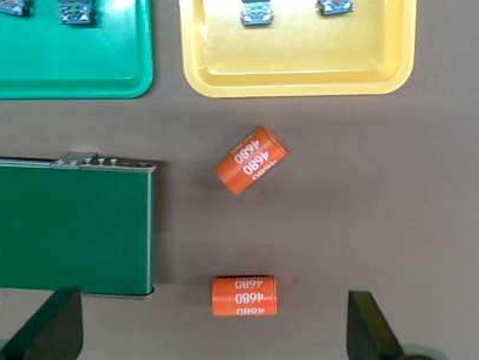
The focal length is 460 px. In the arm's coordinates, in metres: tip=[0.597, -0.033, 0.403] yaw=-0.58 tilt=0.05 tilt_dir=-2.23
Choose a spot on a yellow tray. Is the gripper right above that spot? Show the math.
Yellow tray: at (293, 53)
Where the gripper would land: (237, 131)
Offset right in the image ≈ 0.069 m
Offset up in the image ≈ 0.094 m
Image right, in the arm's axes = (cos(yaw), sin(yaw)) = (cos(-0.58), sin(-0.58)) = (0.836, -0.548)
Image up, in the arm's axes = (-sin(yaw), cos(yaw)) = (0.548, 0.836)
Move = offset right * image right + offset up * image up = 0.069 * (0.836, -0.548) + 0.094 * (0.548, 0.836) = (0.109, 0.041) m
New position = tip + move = (0.597, -0.033) + (0.109, 0.041) = (0.706, 0.008) m
Distance to move = sqrt(0.109^2 + 0.041^2) = 0.116 m
Lined up (within 0.02 m)? 0.116 >= 0.02, so no
